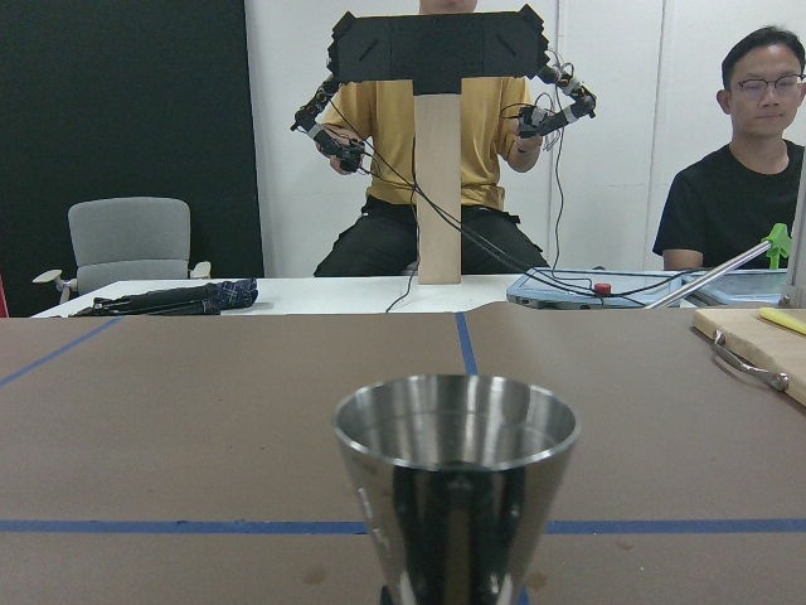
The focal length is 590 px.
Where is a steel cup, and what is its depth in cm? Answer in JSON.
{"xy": [454, 479], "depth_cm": 17.6}
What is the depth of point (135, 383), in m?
0.49
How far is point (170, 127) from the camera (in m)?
2.28
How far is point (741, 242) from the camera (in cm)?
149.7
